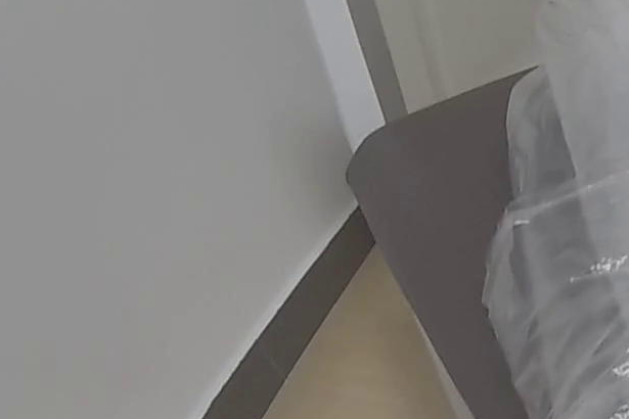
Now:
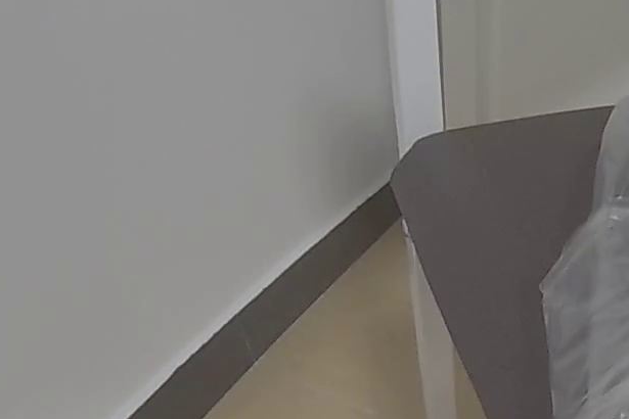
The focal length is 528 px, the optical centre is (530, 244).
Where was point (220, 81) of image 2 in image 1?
[191, 127]
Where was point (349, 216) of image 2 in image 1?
[345, 222]
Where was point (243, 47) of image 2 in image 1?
[205, 90]
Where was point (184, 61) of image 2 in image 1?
[153, 117]
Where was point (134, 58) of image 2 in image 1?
[107, 126]
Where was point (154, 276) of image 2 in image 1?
[173, 319]
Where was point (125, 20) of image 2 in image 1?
[90, 93]
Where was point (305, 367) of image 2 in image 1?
[332, 373]
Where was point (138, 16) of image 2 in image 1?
[101, 87]
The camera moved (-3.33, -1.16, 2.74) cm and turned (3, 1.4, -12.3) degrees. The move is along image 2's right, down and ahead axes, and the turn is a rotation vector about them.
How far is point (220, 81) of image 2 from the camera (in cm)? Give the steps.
In image 1: (191, 127)
Lens distortion: too large to triangulate
Depth by eye ≈ 55.4 cm
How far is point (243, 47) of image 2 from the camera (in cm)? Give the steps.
In image 1: (205, 90)
Lens distortion: too large to triangulate
Depth by eye ≈ 57.4 cm
